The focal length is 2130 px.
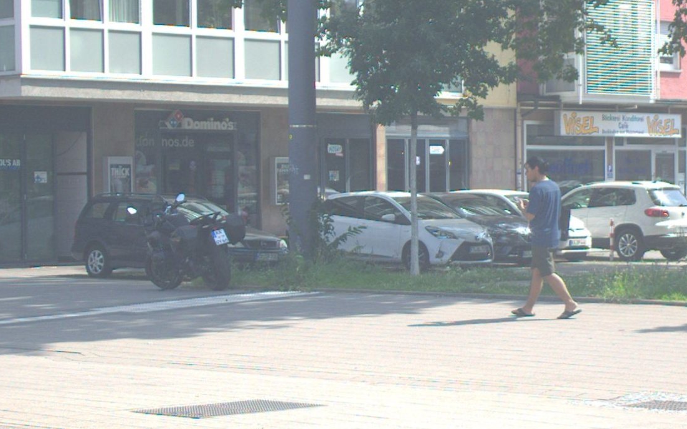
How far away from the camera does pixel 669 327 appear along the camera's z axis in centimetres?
2006

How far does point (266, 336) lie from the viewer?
2034 centimetres

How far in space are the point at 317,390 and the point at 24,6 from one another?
2578 cm

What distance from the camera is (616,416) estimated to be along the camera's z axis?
13.8 metres

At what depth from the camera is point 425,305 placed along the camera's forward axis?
23229 millimetres

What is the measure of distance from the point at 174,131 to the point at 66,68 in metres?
4.18

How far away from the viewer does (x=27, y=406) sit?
14.0 m

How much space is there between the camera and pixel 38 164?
4056cm

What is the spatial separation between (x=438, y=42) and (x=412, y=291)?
478 centimetres

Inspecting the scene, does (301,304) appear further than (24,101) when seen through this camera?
No

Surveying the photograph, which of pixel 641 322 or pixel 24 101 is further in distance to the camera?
pixel 24 101

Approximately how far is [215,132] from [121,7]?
5.68 meters

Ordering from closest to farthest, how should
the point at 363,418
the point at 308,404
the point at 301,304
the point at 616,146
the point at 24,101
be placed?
the point at 363,418 → the point at 308,404 → the point at 301,304 → the point at 24,101 → the point at 616,146

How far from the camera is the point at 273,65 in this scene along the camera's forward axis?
4306cm

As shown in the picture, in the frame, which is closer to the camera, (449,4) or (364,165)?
(449,4)

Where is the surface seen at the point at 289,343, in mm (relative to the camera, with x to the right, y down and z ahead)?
(-501, 1176, 19659)

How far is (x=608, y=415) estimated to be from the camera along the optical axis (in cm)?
1381

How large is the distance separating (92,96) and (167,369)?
24779 mm

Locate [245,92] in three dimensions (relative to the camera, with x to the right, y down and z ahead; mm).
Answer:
(-1950, -2415, 42454)

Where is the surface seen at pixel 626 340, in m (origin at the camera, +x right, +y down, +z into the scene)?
(2.53, 1.11, 19.01)

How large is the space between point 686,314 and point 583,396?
20.4ft

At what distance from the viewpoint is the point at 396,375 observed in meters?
17.1

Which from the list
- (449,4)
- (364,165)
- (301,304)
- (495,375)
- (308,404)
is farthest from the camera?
(364,165)
